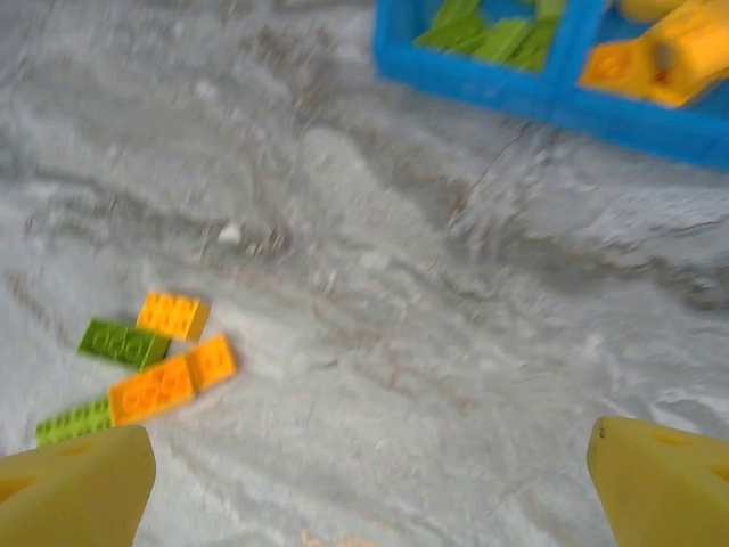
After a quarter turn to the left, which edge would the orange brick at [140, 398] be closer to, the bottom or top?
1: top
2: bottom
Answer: 2
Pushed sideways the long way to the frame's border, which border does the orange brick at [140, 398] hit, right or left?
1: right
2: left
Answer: 1
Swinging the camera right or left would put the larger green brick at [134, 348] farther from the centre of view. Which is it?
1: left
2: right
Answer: 2
